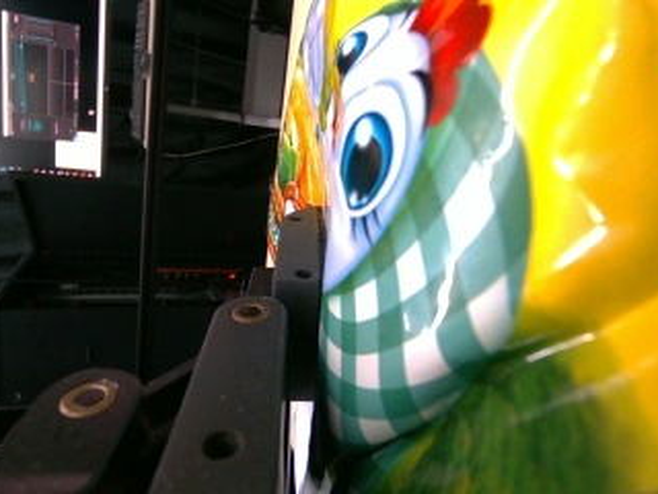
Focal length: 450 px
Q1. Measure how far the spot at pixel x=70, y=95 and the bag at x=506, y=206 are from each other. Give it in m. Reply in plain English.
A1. I'd say 1.74 m.

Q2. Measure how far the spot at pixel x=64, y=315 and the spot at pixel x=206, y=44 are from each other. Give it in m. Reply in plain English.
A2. I'd say 1.20 m.

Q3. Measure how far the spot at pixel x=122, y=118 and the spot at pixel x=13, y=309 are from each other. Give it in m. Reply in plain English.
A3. I'd say 0.76 m.

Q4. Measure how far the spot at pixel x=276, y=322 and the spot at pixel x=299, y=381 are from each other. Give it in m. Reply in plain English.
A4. I'd say 0.02 m.

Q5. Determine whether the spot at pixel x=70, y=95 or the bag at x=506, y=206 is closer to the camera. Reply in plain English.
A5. Going with the bag at x=506, y=206.

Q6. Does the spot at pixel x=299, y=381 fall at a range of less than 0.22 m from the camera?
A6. Yes.

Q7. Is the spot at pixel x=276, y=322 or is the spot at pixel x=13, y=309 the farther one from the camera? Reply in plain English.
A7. the spot at pixel x=13, y=309

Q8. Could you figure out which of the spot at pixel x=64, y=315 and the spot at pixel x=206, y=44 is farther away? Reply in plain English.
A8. The more distant is the spot at pixel x=206, y=44.

